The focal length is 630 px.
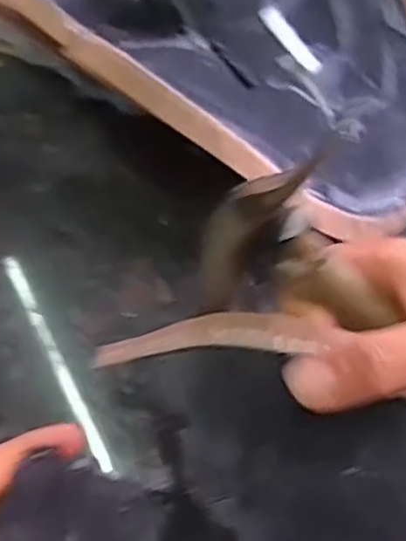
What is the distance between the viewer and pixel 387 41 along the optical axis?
40.9cm

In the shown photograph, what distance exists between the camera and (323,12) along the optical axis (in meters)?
0.40

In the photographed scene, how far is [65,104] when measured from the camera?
0.42m

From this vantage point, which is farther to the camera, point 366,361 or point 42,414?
point 42,414

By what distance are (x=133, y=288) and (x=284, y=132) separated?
12.5 cm

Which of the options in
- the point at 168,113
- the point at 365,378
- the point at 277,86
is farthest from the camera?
the point at 277,86

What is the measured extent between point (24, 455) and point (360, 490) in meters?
0.13

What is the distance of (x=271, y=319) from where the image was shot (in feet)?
0.86

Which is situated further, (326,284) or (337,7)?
(337,7)

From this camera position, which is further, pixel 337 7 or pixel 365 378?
pixel 337 7

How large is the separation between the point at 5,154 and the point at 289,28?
19.7cm

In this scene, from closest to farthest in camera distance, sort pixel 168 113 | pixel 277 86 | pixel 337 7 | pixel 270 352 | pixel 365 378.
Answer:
pixel 365 378 → pixel 270 352 → pixel 168 113 → pixel 277 86 → pixel 337 7

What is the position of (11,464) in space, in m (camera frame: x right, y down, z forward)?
(-0.076, 0.077, 0.253)

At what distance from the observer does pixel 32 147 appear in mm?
407

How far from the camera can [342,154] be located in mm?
374

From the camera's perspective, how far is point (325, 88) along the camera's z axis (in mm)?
382

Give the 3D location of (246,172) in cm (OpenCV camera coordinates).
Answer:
(2.3, -5.2, 33.2)

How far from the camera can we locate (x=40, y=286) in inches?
14.54

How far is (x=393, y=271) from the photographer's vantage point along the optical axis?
0.825 feet

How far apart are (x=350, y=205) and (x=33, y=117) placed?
0.21 m

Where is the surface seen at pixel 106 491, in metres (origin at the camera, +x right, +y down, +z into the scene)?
(-0.039, 0.089, 0.261)

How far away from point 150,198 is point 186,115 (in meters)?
0.08

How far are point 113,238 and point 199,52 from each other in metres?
0.12
